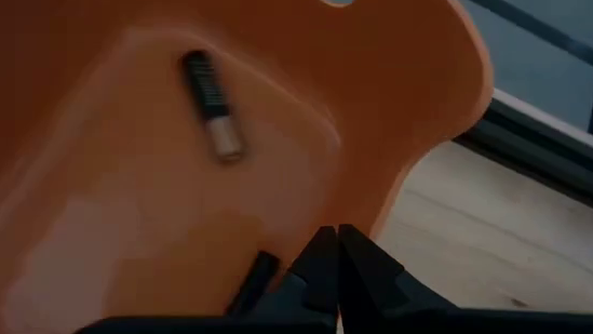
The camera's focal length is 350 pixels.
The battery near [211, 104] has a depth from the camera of 151 millimetres.
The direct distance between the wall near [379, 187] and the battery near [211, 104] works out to 78 millimetres.
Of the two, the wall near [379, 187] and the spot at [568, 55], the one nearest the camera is the wall near [379, 187].
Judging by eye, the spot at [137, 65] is 154 millimetres from the camera.
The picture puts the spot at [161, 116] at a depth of 152 millimetres.
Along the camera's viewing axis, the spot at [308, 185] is 157 millimetres out.
